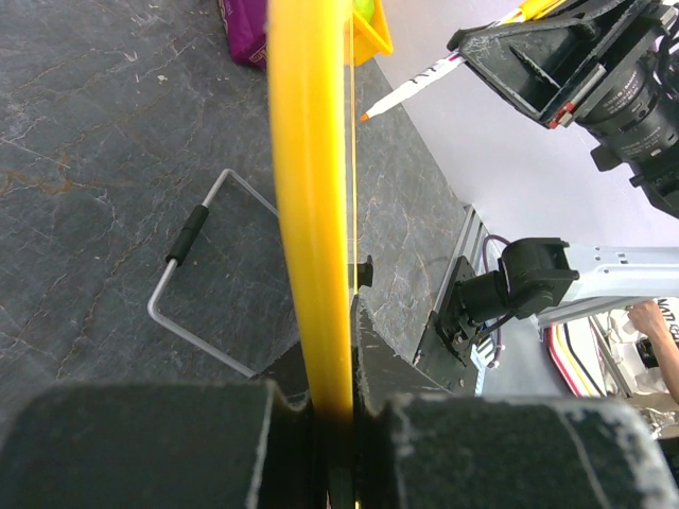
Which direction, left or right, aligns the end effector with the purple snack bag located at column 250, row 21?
left
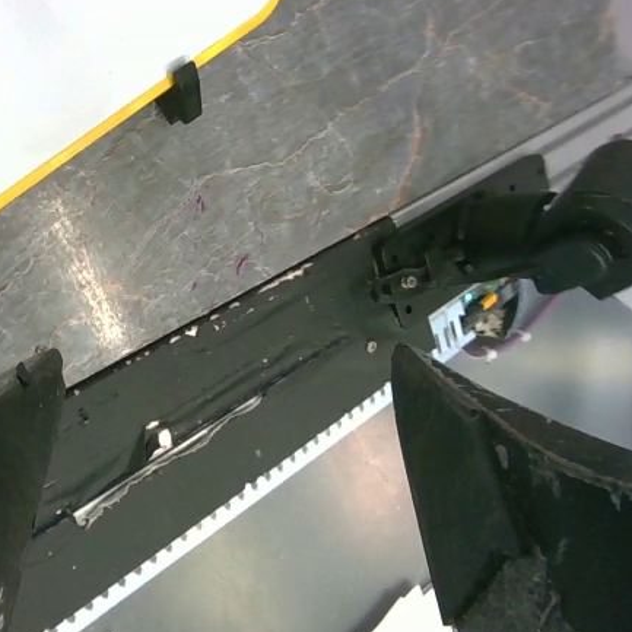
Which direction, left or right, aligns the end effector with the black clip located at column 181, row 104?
left
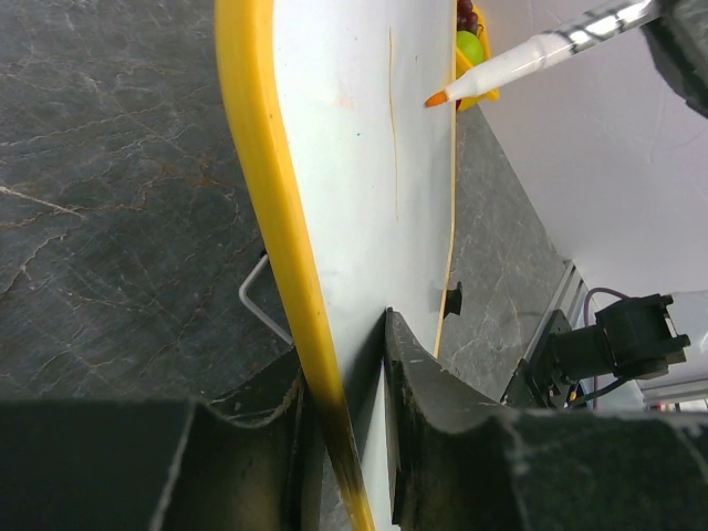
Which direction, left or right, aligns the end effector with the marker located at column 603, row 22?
right
